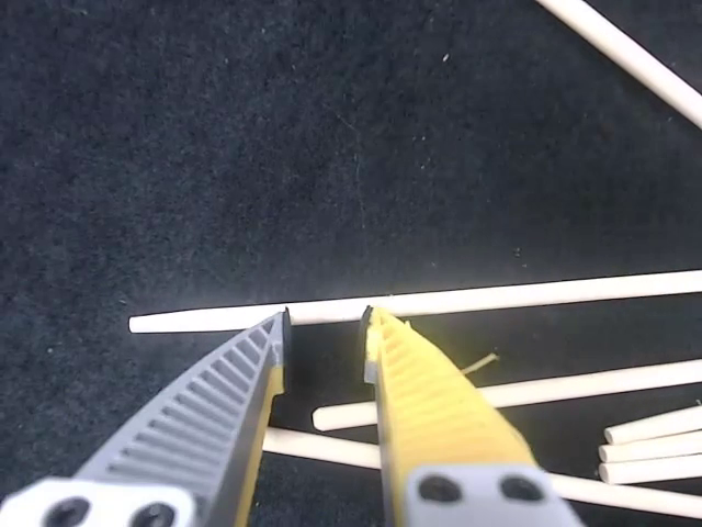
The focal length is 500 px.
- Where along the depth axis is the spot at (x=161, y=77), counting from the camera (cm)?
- 12.9 centimetres
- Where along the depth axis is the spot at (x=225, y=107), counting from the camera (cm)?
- 13.0 centimetres
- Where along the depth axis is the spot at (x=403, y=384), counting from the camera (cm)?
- 9.7 centimetres
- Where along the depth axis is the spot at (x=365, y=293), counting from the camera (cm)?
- 13.3 centimetres
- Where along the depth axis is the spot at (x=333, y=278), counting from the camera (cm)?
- 13.2 centimetres
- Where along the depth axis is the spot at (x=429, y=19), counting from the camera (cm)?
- 13.2 centimetres
